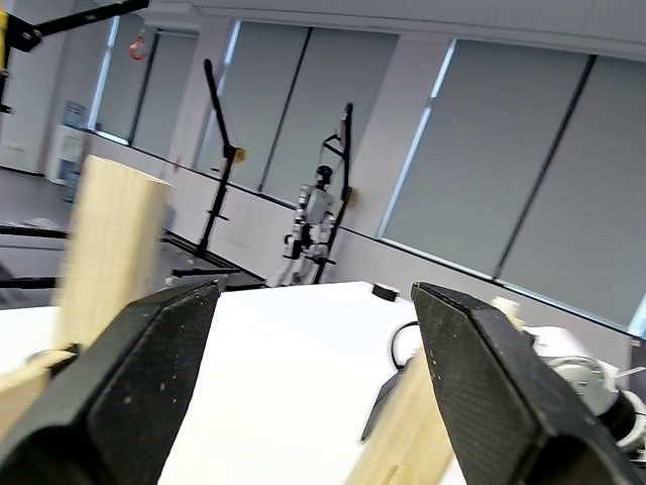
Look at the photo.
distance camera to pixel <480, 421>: 6.2 cm.
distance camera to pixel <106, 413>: 5.0 cm.
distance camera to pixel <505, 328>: 6.6 cm.
